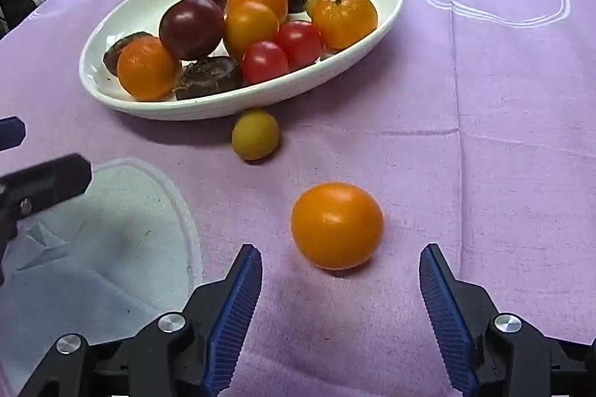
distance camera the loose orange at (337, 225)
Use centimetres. 13.3cm
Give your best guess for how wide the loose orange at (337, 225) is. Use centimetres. 3.6cm
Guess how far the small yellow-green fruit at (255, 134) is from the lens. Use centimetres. 18.1cm
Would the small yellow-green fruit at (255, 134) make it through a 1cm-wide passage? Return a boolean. False
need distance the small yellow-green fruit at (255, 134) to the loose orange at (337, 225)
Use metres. 0.074m
